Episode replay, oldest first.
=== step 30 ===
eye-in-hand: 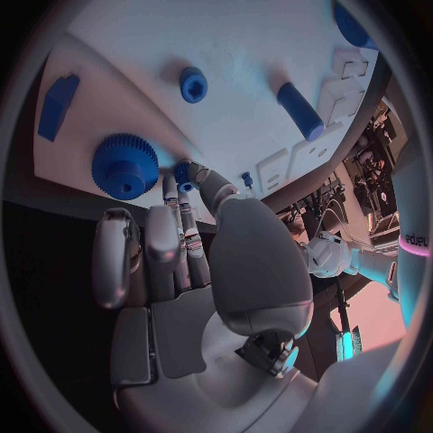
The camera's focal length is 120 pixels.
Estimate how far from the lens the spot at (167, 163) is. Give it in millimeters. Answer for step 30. 113
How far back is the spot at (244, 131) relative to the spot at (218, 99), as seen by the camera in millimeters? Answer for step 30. 32
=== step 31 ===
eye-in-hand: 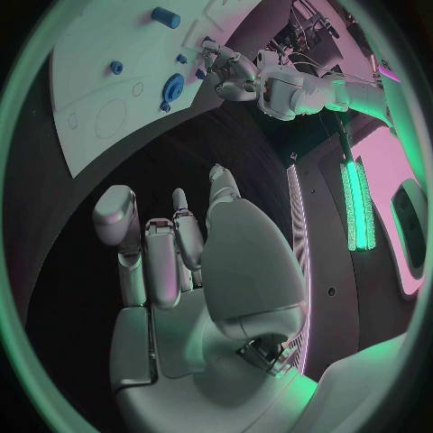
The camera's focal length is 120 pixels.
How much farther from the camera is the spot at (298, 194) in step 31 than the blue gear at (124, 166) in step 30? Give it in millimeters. 1787
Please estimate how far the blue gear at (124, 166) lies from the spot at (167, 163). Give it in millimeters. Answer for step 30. 45
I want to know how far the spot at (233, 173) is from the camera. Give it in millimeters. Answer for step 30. 170
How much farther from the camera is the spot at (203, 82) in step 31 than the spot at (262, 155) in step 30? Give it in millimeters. 160
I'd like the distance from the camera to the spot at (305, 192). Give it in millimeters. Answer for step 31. 1749
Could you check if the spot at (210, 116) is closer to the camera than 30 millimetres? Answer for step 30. no
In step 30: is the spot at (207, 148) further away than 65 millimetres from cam yes
